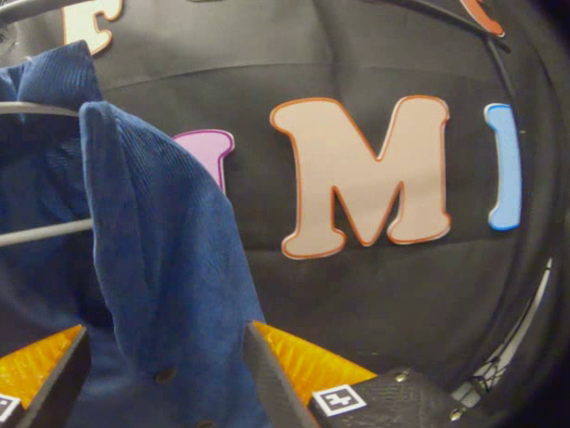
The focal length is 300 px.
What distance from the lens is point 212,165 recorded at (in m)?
0.519

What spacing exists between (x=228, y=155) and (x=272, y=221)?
0.513ft

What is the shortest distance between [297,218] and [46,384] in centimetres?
49.0

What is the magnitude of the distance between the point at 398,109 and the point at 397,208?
0.656ft

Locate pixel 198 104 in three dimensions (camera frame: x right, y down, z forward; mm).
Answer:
(-149, -235, 507)

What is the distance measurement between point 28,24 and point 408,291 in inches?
48.56

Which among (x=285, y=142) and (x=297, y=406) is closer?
(x=297, y=406)

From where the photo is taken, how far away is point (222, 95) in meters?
0.505

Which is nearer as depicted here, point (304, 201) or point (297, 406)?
point (297, 406)

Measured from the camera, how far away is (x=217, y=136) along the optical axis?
0.512 metres

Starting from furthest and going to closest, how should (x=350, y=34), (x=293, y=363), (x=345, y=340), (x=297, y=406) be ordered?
(x=345, y=340) > (x=350, y=34) > (x=293, y=363) > (x=297, y=406)

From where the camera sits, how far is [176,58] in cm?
49.0

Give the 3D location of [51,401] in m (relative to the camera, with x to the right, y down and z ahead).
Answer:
(-0.068, 0.076, 0.058)

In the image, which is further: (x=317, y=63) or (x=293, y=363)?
(x=317, y=63)

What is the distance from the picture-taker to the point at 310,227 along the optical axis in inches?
21.32

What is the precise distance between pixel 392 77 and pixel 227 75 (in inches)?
12.87

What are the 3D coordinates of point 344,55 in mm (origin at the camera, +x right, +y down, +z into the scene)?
(147, -332, 498)

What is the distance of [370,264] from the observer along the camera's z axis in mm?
559

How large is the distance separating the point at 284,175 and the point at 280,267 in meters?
0.193

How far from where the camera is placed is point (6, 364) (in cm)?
6.1

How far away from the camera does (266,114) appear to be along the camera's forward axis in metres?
0.509

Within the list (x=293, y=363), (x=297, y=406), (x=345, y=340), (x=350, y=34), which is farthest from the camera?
(x=345, y=340)

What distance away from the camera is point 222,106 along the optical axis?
508mm
